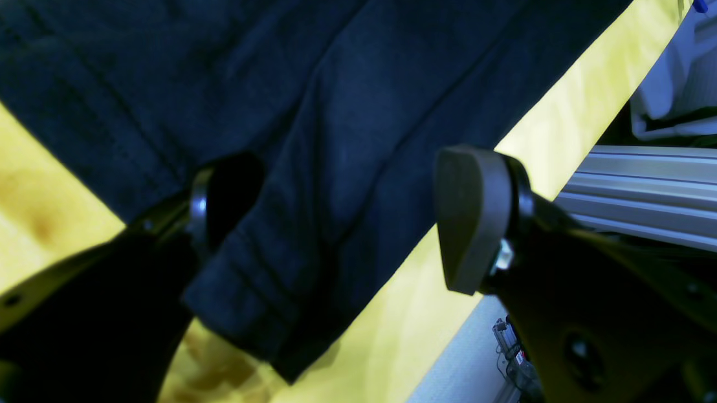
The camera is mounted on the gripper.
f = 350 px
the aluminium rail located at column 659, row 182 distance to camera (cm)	26
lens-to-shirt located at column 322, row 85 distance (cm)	13
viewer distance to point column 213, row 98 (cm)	11
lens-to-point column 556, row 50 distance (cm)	22
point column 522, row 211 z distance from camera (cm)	8
